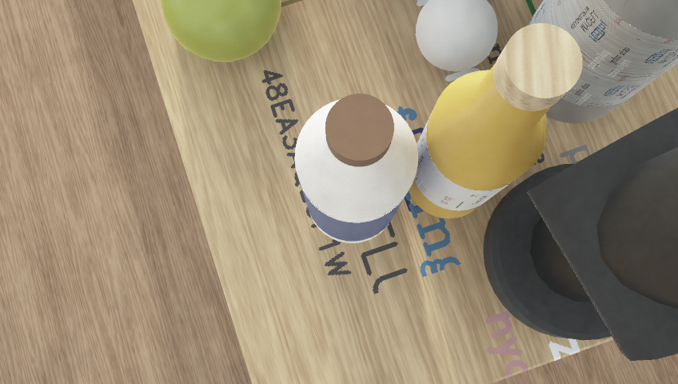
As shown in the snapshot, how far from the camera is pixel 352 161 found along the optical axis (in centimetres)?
29.3

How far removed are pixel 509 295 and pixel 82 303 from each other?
0.90 meters

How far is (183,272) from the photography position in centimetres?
115.4

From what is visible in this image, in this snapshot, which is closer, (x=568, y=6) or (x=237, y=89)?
(x=568, y=6)

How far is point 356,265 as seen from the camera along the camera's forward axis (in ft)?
1.56

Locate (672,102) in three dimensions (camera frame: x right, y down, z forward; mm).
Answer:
(244, -66, 494)

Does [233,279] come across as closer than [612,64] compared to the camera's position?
No

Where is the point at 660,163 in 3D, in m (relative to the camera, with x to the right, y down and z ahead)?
(0.118, -0.010, 0.249)

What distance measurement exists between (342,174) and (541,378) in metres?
0.93

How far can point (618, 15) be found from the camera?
34.1 centimetres

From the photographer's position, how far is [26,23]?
123.1cm

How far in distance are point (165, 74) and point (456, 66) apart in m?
0.21

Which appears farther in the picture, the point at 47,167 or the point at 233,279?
the point at 47,167

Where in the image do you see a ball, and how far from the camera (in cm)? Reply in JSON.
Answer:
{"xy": [456, 33], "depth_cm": 44.7}

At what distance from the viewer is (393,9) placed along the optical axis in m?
0.51

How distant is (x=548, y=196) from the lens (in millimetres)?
331

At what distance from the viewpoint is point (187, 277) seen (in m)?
1.15

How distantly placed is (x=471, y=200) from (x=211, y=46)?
19.7cm
